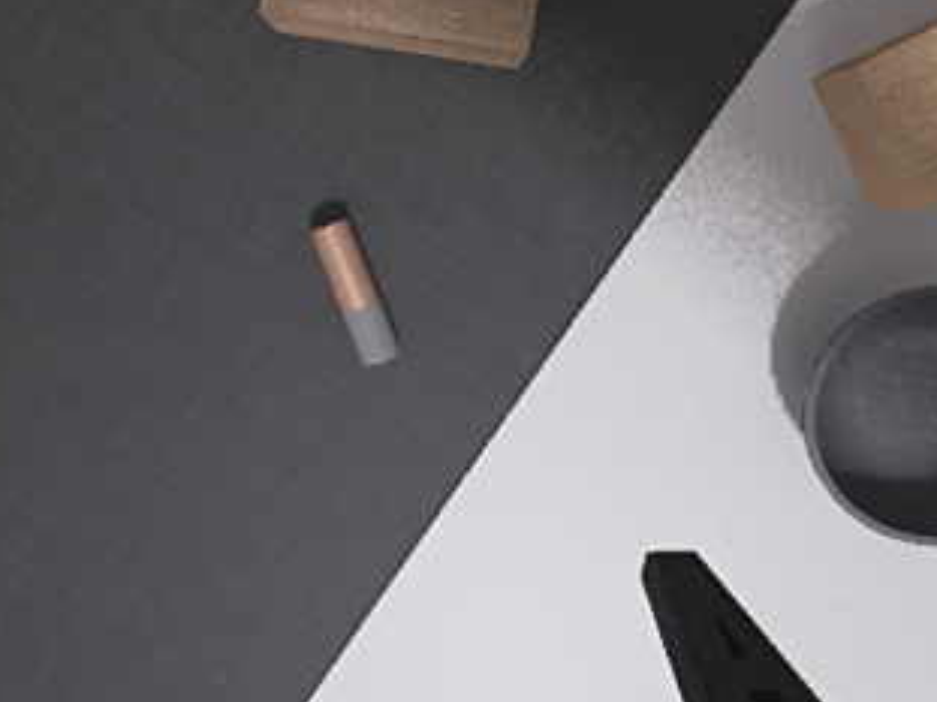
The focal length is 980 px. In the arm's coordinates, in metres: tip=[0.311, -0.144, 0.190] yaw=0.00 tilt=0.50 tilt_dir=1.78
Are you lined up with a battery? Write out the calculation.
Battery: at (357, 290)
Spot straight below the gripper: (366, 311)
Gap right in the picture ≈ -0.003 m
Gap up in the picture ≈ 0.007 m
Picture right, in the arm's axes = (cos(yaw), sin(yaw)) = (cos(0.00), sin(0.00)) = (1.000, 0.000)
Picture up, in the arm's axes = (-sin(yaw), cos(yaw)) = (0.000, 1.000)
Move = gap right × picture right + gap up × picture up = -0.003 × (1.000, 0.000) + 0.007 × (0.000, 1.000) = (-0.003, 0.007) m
Goal = tip + move = (0.311, -0.144) + (-0.003, 0.007) = (0.308, -0.137) m
Distance to move = √((-0.003)² + 0.007²) = 0.008 m
Lined up (within 0.02 m)? 0.008 < 0.02, so yes
